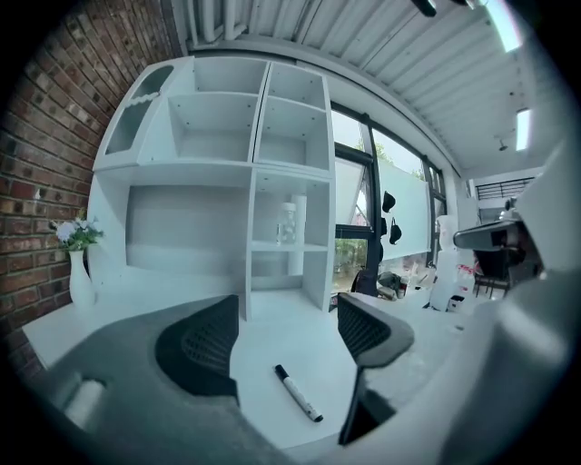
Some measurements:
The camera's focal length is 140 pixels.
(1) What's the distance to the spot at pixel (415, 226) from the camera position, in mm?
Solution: About 1653mm.
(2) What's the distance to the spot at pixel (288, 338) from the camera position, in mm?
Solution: About 324mm.
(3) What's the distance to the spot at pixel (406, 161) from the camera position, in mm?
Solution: About 1670mm.
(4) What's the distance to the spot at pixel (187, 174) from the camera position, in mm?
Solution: About 434mm.
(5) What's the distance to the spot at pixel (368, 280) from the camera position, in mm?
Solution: About 1099mm.
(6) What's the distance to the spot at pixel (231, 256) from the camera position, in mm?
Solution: About 669mm.
